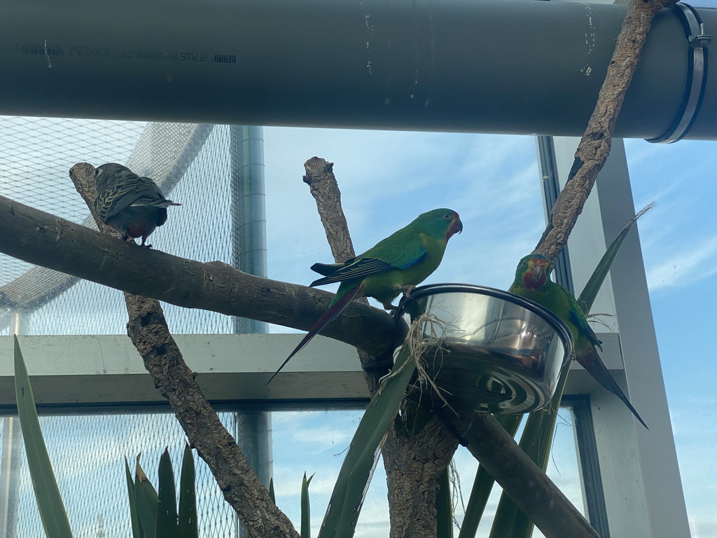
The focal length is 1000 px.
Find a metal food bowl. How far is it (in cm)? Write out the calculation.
Position in the image: (488, 346)
Opposite edges: (398, 307), (557, 377)
Size in pixels = sqrt((557 - 398)^2 + (377 - 307)^2) = 174 px
Real size: about 14.2 cm
Distance = focal length * real size / size in pixels = 1000 * 14.2 / 174 = 81.6 cm
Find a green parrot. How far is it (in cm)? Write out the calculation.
Position in the image: (386, 267)
Opposite edges: (267, 382), (458, 217)
Size in pixels = sqrt((458 - 267)^2 + (382 - 217)^2) = 252 px
Real size: about 27.0 cm
Distance = focal length * real size / size in pixels = 1000 * 27.0 / 252 = 107.1 cm
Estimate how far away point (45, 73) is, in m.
1.003
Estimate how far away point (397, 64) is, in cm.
106.2
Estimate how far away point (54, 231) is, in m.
0.753
